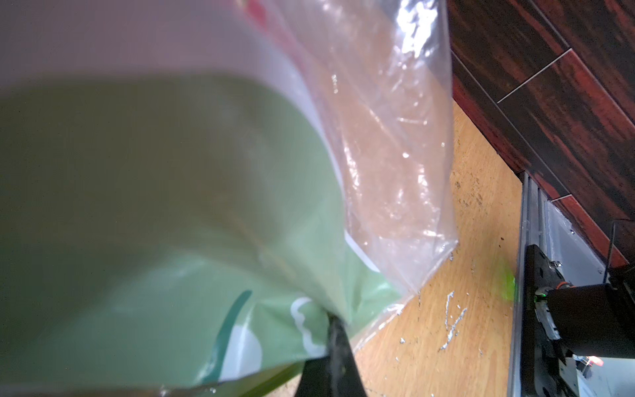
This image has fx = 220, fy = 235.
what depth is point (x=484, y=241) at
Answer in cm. 28.5 cm
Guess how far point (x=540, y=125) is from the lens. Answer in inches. 16.4 in
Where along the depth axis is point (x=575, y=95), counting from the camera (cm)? 37.3 cm
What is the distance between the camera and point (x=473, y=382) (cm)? 18.7 cm
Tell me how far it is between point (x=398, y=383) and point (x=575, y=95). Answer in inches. 20.3 in
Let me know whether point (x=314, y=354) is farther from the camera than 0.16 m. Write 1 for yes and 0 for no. 0
